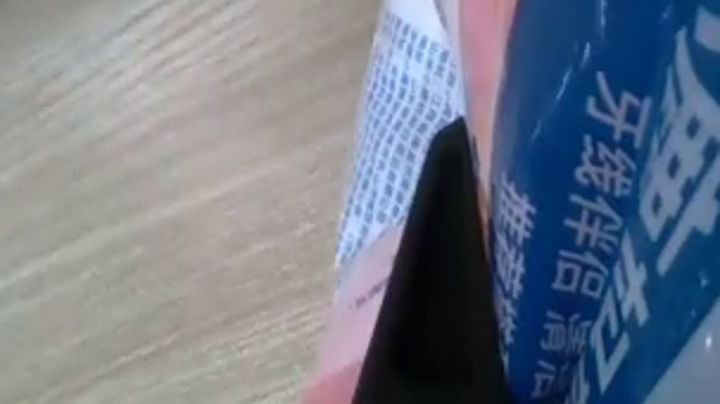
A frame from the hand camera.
### The spot at [333, 20] is less than 36 cm from camera, true?
Options: No | Yes
Yes

### How much distance separates the camera from the spot at [200, 236]?
Options: 23.5 cm | 48.4 cm | 69.4 cm | 33.7 cm
23.5 cm

### Let me check the distance from the spot at [96, 203] to the spot at [153, 260].
2.4 cm

### What depth would a depth sensor at the camera report for the spot at [186, 81]?
Options: 6.2 cm | 3.3 cm | 22.4 cm | 11.8 cm
22.4 cm

### Can you measure the spot at [333, 20] to the spot at [81, 314]?
Options: 52.1 cm | 25.4 cm | 12.4 cm | 106.9 cm
12.4 cm

### Camera distance of the spot at [105, 293]?
Options: 6.1 cm | 12.3 cm | 3.0 cm | 24.8 cm
24.8 cm

### Estimate how far from the lens the spot at [81, 314] is.
Options: 40.2 cm | 15.9 cm | 25.3 cm | 63.9 cm
25.3 cm

### What's the distance from my viewpoint to the spot at [153, 260]?
Options: 24.1 cm | 35.9 cm
24.1 cm

